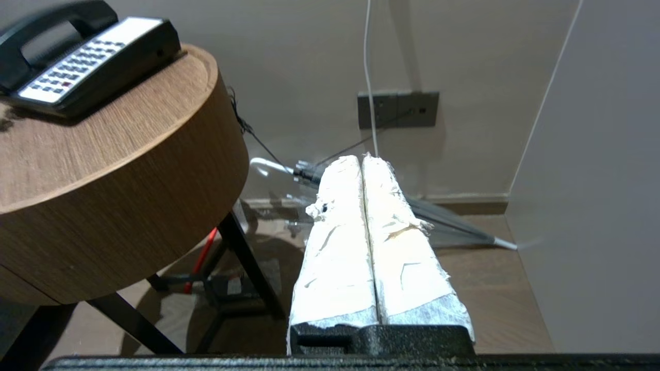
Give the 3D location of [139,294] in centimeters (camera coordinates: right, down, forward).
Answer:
(-52.3, 28.9, 90.2)

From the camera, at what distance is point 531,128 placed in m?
0.761

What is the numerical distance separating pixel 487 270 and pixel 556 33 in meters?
0.544

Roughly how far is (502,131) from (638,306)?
1.406 ft

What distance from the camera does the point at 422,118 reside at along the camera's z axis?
75.3 centimetres

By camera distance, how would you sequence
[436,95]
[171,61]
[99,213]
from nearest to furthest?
[99,213]
[171,61]
[436,95]

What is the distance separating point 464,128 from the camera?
2.521 ft

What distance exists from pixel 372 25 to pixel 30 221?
1.886 feet

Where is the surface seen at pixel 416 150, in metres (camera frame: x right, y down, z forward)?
(0.208, -0.092, 0.825)

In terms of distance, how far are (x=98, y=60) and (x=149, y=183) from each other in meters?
0.210

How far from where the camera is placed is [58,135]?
1.275 ft

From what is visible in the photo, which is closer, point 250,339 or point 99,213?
point 99,213

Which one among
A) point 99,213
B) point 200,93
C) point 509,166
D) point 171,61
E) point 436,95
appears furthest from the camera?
point 509,166

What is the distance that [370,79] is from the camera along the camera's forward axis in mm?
694

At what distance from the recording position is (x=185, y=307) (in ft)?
2.816

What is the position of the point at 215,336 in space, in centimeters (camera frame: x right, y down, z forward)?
(-27.3, 34.9, 78.1)

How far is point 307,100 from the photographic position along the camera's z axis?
74.1 cm

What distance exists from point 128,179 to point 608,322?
705 mm

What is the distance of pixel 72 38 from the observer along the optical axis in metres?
0.477

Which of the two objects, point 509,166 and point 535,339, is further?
point 509,166

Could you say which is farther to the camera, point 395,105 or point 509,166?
point 509,166

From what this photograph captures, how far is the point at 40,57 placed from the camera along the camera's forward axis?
44.7 cm

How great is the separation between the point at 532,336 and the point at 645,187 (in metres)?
0.422
